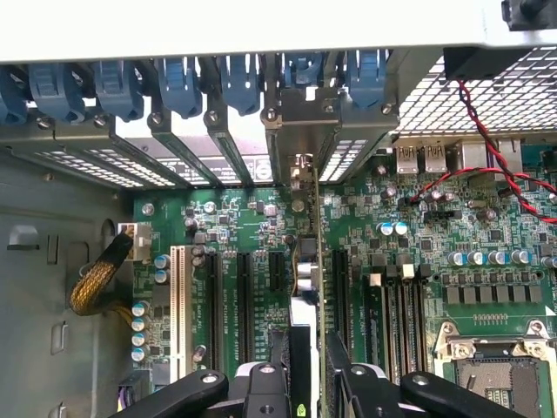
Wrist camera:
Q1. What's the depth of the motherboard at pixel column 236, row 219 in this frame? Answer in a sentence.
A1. The distance between the camera and the motherboard at pixel column 236, row 219 comes out to 22.8 cm.

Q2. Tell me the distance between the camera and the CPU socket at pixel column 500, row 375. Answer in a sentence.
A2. The depth of the CPU socket at pixel column 500, row 375 is 21.2 cm.

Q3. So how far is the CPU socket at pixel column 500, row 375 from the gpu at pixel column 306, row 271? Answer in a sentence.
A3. The gpu at pixel column 306, row 271 lies at a distance from the CPU socket at pixel column 500, row 375 of about 15.6 cm.

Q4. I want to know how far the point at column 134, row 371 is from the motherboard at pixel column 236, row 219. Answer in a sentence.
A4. Measured point to point, the point at column 134, row 371 and the motherboard at pixel column 236, row 219 are 11.7 cm apart.

